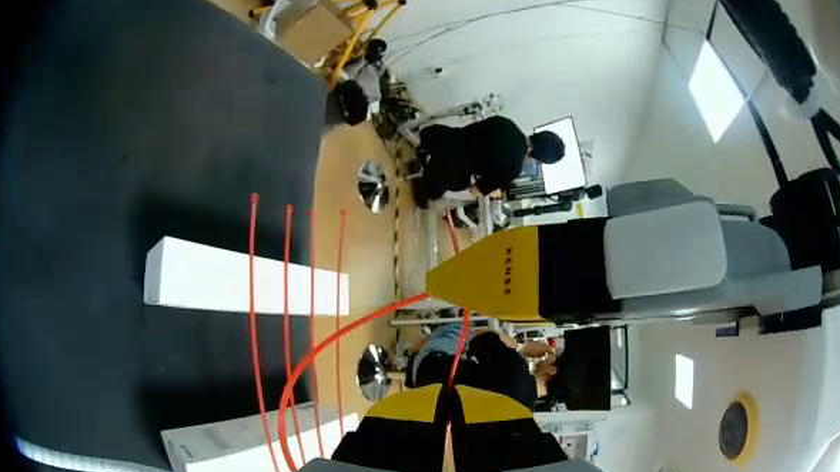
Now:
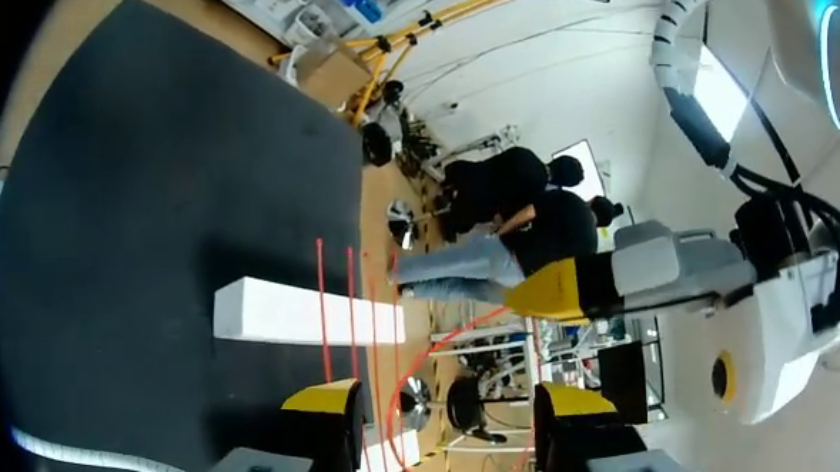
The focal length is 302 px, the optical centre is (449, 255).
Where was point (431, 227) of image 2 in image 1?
[403, 191]
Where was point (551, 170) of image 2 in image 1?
[531, 142]
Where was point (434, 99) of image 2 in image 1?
[418, 61]
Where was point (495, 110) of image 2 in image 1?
[480, 78]
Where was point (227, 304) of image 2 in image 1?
[152, 266]
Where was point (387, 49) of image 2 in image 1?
[373, 6]
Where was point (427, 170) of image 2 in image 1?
[403, 133]
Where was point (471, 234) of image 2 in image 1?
[443, 201]
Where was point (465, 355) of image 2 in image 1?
[429, 325]
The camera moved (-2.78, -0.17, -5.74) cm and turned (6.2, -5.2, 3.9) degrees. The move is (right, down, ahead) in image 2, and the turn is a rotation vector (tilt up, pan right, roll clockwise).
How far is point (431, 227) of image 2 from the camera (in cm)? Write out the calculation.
Match in image 1: (403, 191)
Lens distortion: small
Corrected for the turn = (403, 191) rotated by (-6.2, 5.2, -3.9) degrees = (428, 227)
Parallax in x = 428 - 431 = -3 px, too small to triangulate
Estimated depth ≈ 256.5 cm
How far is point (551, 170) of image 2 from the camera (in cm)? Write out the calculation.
Match in image 1: (531, 142)
Lens distortion: too large to triangulate
Estimated depth ≈ 154.8 cm
